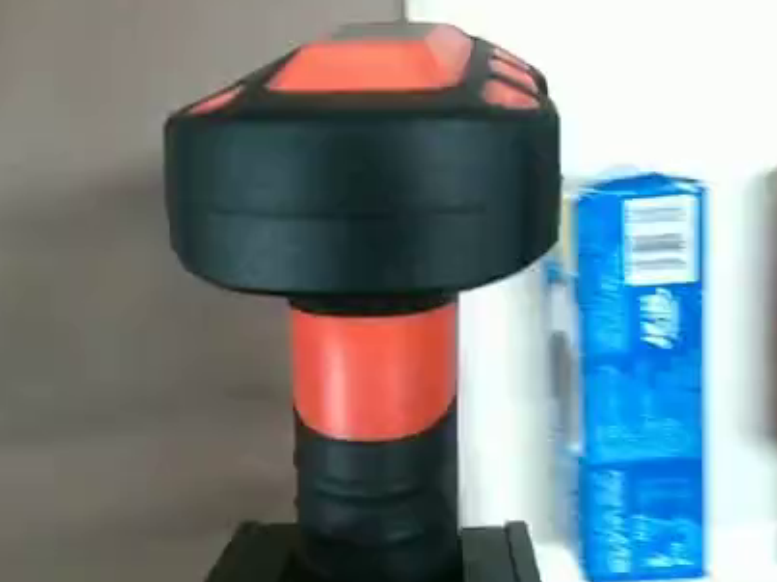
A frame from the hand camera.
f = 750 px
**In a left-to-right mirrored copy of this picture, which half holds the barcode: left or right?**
left

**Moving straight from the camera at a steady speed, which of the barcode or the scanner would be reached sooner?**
the scanner

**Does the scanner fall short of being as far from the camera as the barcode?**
yes

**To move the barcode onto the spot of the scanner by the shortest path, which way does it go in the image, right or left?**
left

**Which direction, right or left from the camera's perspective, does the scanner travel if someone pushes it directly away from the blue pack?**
left

